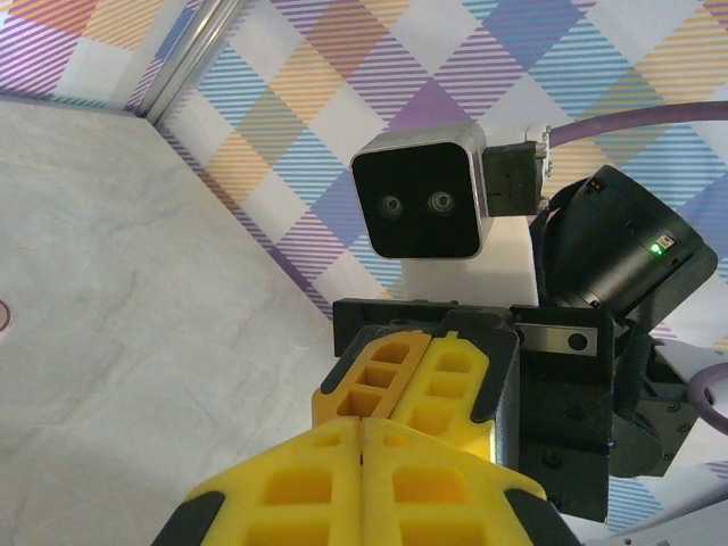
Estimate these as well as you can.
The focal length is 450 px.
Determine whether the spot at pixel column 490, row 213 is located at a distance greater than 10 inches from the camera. nope
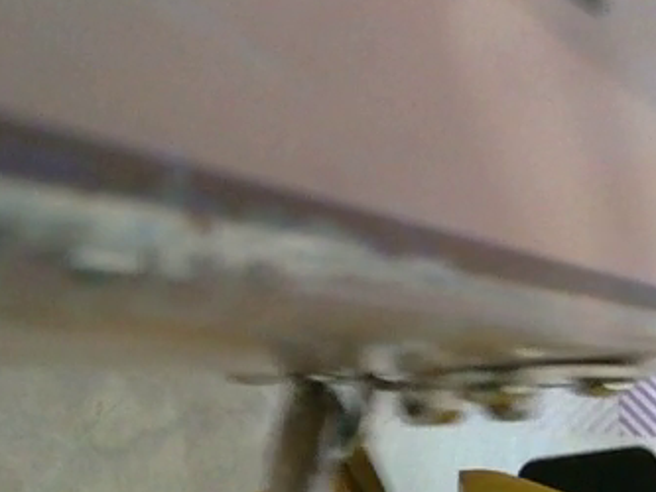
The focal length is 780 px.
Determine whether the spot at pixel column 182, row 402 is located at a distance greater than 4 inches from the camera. yep
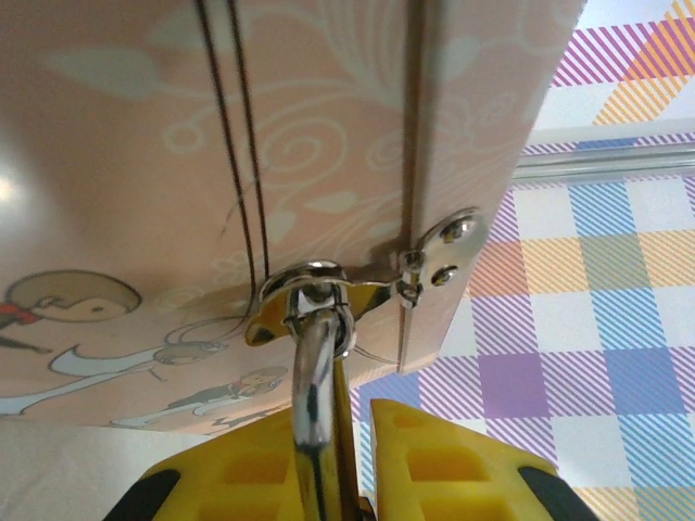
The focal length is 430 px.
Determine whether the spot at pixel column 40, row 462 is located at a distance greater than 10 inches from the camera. nope
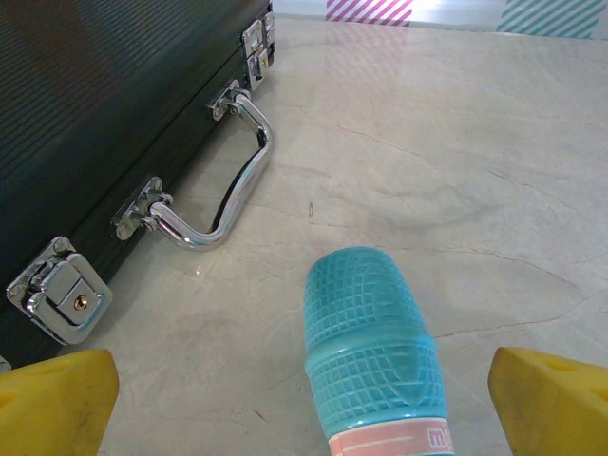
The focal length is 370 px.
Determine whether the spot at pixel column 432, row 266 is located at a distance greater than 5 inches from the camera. yep
